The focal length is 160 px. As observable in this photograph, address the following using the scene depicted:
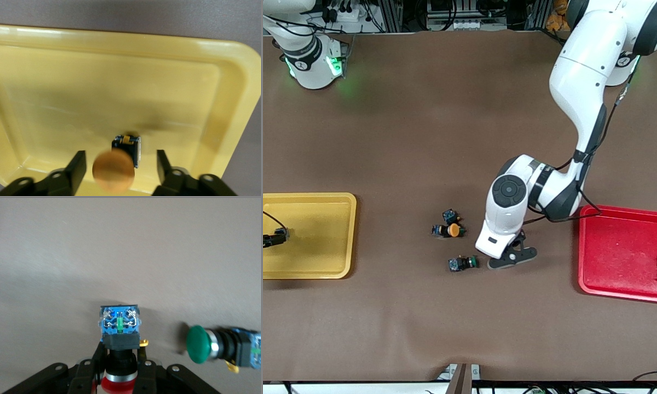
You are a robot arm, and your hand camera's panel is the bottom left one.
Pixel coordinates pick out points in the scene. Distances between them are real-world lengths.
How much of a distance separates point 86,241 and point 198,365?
0.621 feet

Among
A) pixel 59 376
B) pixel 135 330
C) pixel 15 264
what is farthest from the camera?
pixel 15 264

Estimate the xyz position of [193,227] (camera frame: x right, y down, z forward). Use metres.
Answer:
(0.070, -0.079, 0.178)

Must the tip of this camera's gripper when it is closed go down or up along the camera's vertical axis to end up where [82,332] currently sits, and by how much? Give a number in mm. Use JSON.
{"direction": "up", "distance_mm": 23}

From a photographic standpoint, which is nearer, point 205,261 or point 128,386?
point 128,386

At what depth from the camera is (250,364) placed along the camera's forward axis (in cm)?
15.0

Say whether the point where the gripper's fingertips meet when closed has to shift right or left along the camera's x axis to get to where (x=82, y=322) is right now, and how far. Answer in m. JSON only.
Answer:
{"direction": "left", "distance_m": 0.044}

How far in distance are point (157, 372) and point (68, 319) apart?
4.49 inches

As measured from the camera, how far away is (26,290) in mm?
176

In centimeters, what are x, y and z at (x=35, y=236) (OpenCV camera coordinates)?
(-10.8, -6.8, 17.6)

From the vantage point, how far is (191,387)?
0.091 metres

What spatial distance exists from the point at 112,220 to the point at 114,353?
0.141m

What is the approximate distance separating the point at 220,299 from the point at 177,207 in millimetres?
115

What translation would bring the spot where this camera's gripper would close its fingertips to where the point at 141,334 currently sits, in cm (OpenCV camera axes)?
(2.1, -2.1, 1.3)

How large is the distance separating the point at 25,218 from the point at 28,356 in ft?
0.508

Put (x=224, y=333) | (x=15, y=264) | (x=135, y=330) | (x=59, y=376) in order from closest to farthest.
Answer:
(x=59, y=376) < (x=135, y=330) < (x=224, y=333) < (x=15, y=264)

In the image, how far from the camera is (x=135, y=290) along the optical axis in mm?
177

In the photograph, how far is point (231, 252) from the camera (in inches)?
7.04

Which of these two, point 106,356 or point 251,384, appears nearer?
point 106,356

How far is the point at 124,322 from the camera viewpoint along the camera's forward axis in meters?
0.132

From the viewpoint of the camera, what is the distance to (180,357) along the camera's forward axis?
7.01 inches

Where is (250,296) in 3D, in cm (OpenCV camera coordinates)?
(13.6, -0.2, 17.9)

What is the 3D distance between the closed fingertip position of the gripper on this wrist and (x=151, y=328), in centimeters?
4.5

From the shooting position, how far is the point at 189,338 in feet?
0.539

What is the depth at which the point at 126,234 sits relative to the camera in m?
0.177

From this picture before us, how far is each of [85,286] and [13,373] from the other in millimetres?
125

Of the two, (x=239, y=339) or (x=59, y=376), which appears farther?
(x=239, y=339)
